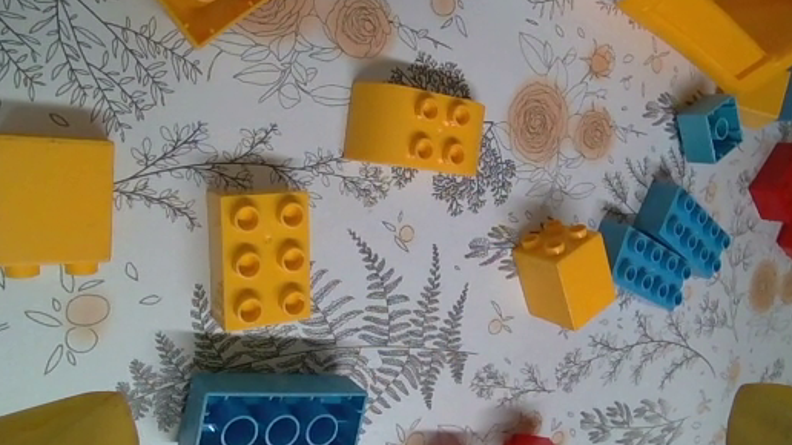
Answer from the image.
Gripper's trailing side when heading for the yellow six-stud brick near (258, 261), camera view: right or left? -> right
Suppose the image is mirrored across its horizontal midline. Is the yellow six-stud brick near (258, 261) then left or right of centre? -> left
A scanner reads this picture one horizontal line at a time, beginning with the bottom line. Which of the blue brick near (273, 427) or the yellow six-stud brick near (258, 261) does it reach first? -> the blue brick
